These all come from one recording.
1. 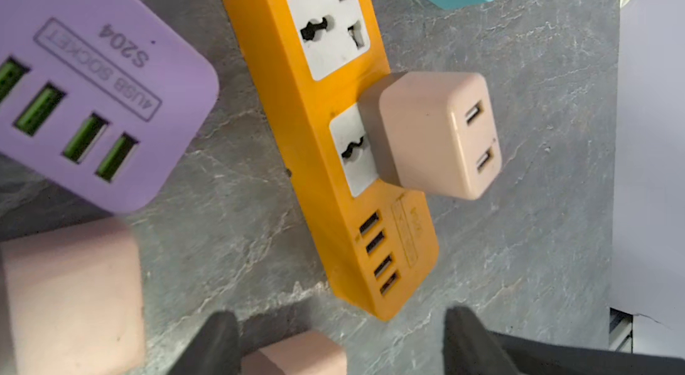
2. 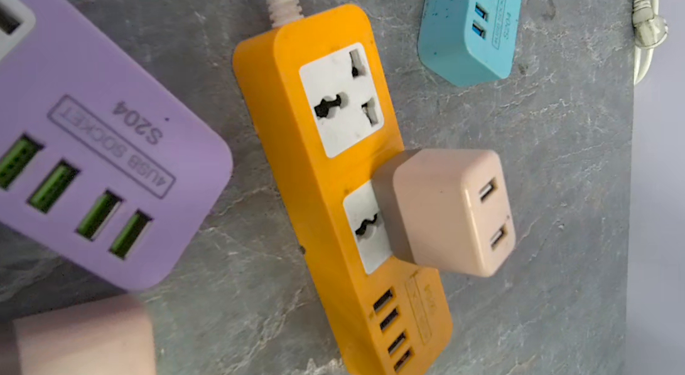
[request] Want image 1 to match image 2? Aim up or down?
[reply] up
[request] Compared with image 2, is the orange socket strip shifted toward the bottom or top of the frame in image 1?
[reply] top
